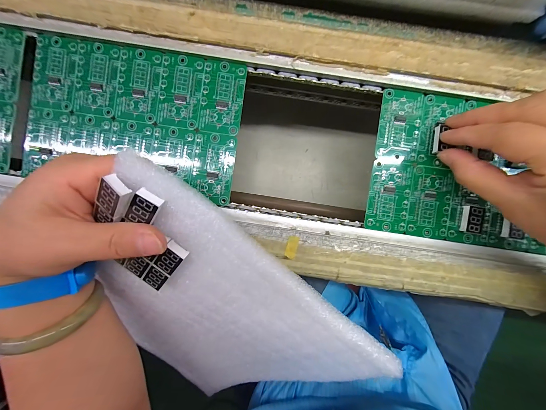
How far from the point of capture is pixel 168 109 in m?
0.199

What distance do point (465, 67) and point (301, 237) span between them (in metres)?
0.196

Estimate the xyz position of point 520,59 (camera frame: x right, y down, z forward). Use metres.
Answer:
(0.207, -0.121, 0.192)

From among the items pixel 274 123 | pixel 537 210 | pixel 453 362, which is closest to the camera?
pixel 537 210

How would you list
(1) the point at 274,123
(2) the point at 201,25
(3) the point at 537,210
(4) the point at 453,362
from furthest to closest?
(4) the point at 453,362, (1) the point at 274,123, (2) the point at 201,25, (3) the point at 537,210

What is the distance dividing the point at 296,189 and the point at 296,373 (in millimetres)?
197

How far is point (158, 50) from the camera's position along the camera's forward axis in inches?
7.75

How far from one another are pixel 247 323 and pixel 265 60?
0.215 metres

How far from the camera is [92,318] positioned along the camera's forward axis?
0.191m

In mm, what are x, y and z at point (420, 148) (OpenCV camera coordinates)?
(130, -50, 203)

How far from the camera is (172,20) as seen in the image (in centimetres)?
18.9

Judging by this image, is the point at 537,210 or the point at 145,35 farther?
the point at 145,35

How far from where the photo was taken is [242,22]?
18.9cm

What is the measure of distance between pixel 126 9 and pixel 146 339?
1.233 feet

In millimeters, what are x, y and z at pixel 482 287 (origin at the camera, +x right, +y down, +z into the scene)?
(176, 69, 193)

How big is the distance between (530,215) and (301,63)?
196mm

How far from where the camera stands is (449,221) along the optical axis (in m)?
0.204

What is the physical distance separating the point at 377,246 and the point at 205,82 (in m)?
0.203

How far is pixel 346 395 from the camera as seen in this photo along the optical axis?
0.907ft

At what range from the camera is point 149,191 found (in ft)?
0.418

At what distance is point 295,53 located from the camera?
191 mm

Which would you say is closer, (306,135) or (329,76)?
(329,76)

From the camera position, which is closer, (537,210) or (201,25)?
(537,210)
